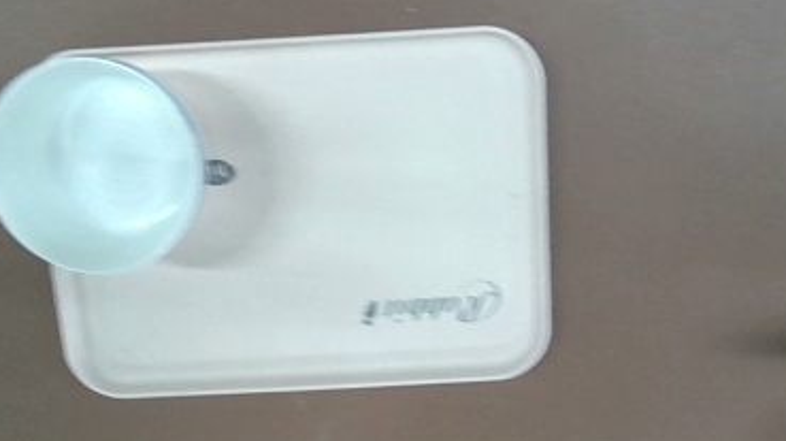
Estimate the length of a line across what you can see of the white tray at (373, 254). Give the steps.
True span ≈ 22.2 cm
Edge pixels: (291, 39), (308, 388)
Apparent span = √((308 − 291)² + (388 − 39)²) = 349 px
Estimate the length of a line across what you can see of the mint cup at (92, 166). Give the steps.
True span ≈ 12.1 cm
Edge pixels: (92, 58), (92, 271)
Apparent span = 271 − 58 = 213 px
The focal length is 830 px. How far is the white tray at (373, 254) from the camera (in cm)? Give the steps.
Distance = focal length × true span ÷ apparent span = 830 × 22.2 ÷ 349 = 52.8 cm
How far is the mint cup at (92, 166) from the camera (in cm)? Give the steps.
Distance = focal length × true span ÷ apparent span = 830 × 12.1 ÷ 213 = 47.2 cm
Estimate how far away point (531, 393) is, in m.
0.54
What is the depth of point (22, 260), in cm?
52.2
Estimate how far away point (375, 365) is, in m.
0.53
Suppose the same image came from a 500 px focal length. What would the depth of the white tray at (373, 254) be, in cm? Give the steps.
Distance = focal length × true span ÷ apparent span = 500 × 22.2 ÷ 349 = 31.8 cm
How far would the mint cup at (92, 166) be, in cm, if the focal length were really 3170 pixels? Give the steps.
Distance = focal length × true span ÷ apparent span = 3170 × 12.1 ÷ 213 = 180.1 cm
